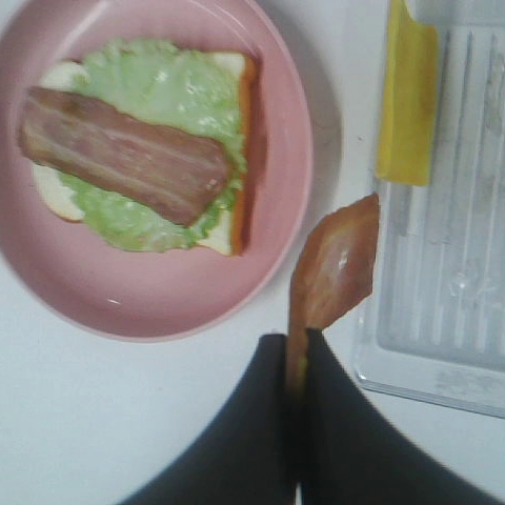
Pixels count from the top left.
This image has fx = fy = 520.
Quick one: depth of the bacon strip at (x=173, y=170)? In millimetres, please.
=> ~279 mm
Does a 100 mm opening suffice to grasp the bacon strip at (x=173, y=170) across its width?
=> yes
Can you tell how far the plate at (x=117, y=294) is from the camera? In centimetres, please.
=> ~31.5 cm
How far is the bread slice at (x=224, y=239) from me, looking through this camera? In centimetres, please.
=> ~28.2 cm
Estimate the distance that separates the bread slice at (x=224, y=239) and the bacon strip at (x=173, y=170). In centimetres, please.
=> ~4.5 cm
